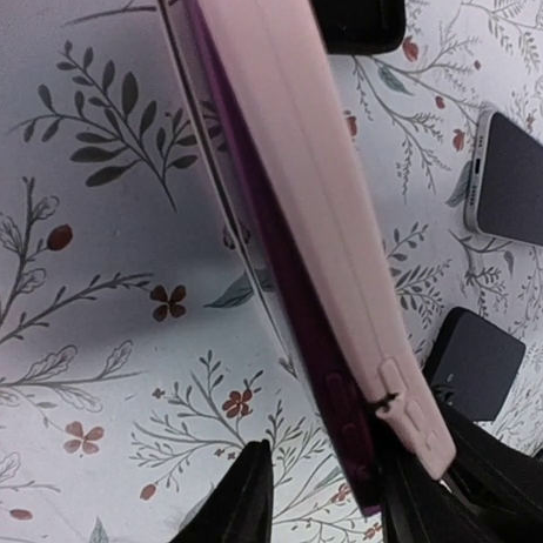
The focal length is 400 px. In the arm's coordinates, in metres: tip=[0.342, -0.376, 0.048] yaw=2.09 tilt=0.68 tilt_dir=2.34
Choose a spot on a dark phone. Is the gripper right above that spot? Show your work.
Dark phone: pixel (360, 13)
Spot straight below the gripper: (230, 369)
Offset right in the picture ≈ 0.057 m
Offset up in the picture ≈ 0.125 m
Picture right, in the arm's axes = (cos(yaw), sin(yaw)) = (cos(2.09), sin(2.09)) = (-0.496, 0.868)
Picture up, in the arm's axes = (-sin(yaw), cos(yaw)) = (-0.868, -0.496)
Move = offset right · picture right + offset up · picture up = 0.057 · (-0.496, 0.868) + 0.125 · (-0.868, -0.496) = (-0.137, -0.013) m
Goal = tip + move = (0.342, -0.376) + (-0.137, -0.013) = (0.205, -0.389) m
Length of the move = √((-0.137)² + (-0.013)²) = 0.138 m
Lined up (within 0.02 m)? 0.138 ≥ 0.02, so no
